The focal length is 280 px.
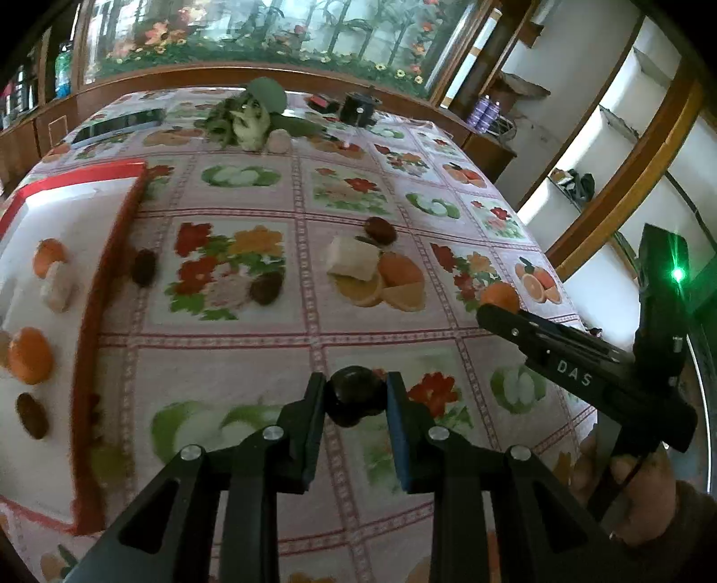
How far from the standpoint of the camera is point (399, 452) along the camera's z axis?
75 millimetres

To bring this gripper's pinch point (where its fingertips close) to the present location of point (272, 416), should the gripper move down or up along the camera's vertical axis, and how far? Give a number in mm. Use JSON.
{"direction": "down", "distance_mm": 25}

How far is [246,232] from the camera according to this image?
0.677ft

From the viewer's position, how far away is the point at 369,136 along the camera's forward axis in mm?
421

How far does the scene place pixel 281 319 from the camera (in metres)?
0.176

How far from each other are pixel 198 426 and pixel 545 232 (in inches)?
58.99

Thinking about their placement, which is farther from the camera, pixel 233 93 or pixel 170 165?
pixel 233 93

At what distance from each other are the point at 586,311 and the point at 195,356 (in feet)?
5.086

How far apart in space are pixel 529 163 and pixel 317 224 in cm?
161.0

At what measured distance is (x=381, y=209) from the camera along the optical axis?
11.29 inches

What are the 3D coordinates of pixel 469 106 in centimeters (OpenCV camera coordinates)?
(65.9, -115.3, 115.2)

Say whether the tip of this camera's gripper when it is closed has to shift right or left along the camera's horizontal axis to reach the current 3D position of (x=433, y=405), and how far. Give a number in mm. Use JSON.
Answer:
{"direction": "right", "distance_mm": 55}

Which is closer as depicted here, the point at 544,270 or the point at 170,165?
the point at 170,165

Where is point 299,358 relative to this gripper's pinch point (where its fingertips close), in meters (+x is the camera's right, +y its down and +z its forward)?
(-0.033, -0.004, 0.035)

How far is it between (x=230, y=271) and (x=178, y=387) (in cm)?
8.9

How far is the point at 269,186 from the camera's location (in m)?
0.248

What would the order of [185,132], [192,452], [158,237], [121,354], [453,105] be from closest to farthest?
1. [192,452]
2. [121,354]
3. [158,237]
4. [185,132]
5. [453,105]

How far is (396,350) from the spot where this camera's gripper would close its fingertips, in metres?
0.070

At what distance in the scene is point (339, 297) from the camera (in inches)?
7.93

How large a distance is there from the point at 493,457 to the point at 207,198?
271 millimetres

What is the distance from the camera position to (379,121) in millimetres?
490

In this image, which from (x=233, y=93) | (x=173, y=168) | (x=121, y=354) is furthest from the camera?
(x=233, y=93)

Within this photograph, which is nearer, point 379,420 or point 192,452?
point 192,452

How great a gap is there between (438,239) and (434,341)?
137 millimetres

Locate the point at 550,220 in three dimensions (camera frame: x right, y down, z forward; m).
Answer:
(0.971, -0.440, 1.062)

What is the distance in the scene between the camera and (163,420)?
0.379 ft

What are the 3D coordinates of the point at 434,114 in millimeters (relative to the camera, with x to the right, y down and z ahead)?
(412, -992, 1106)
